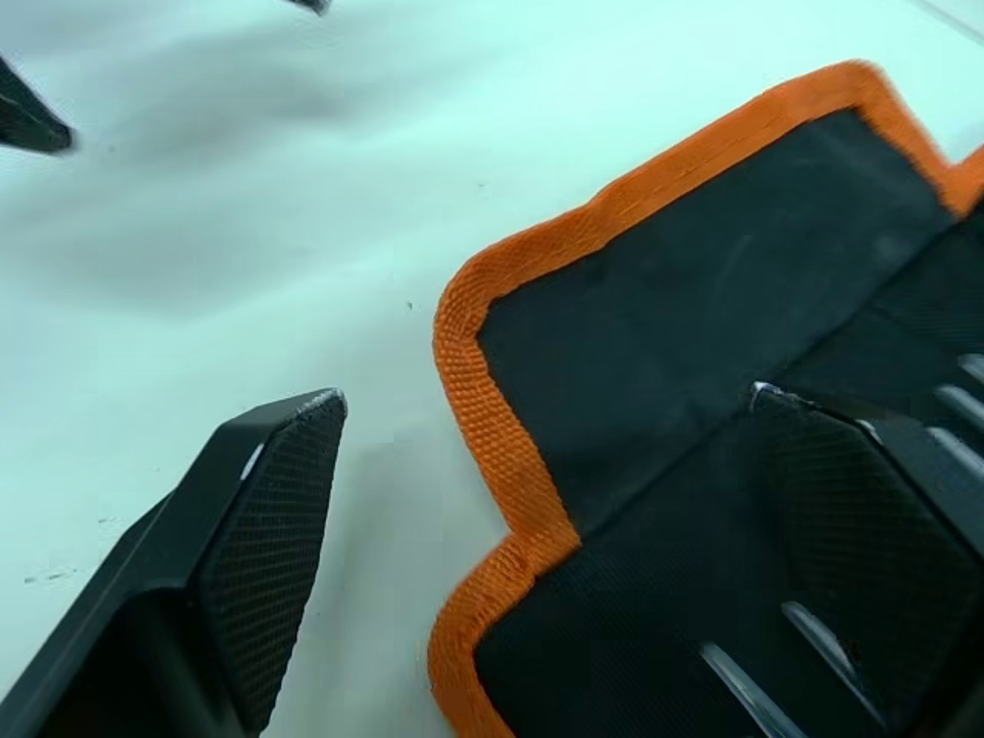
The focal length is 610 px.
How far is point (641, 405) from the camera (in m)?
0.113
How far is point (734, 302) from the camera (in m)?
0.127
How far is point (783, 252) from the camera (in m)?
0.135
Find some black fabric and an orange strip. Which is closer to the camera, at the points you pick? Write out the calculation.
Black fabric: pixel (654, 331), depth ≈ 12.2 cm
Orange strip: pixel (541, 538), depth ≈ 10.2 cm
Depths: 10.2 < 12.2
Closer to the camera: orange strip
